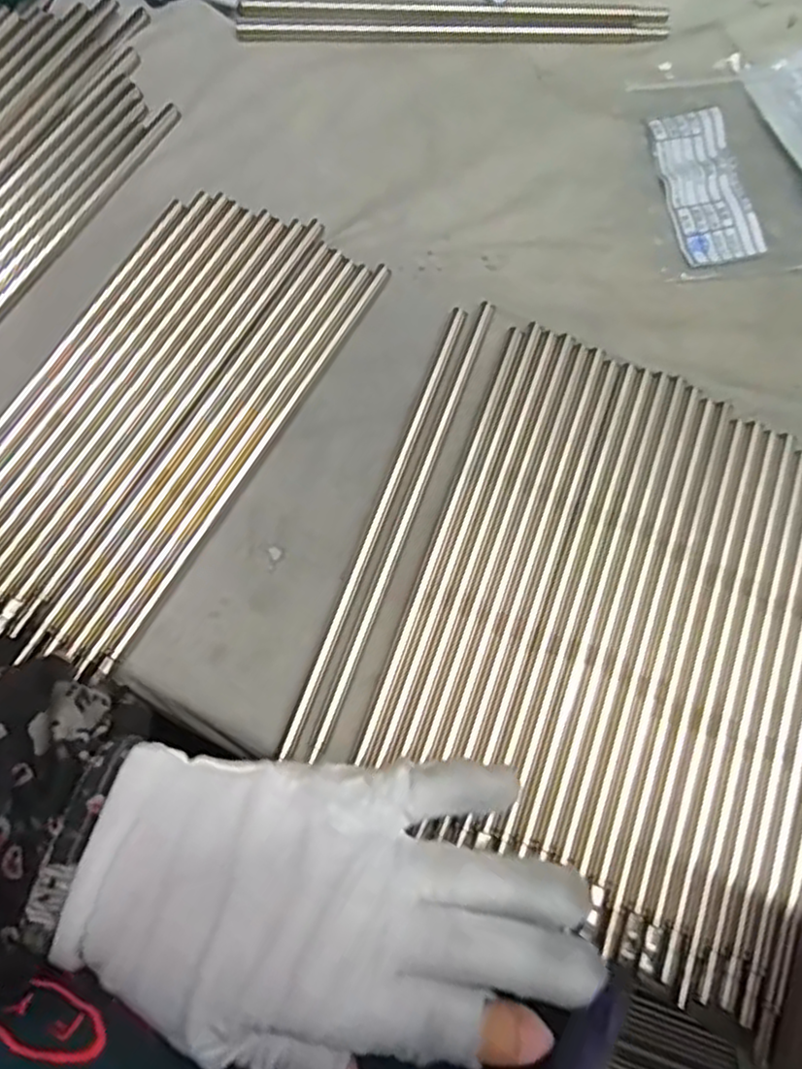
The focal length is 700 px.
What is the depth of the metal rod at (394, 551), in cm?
30.8
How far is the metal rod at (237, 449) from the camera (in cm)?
31.5
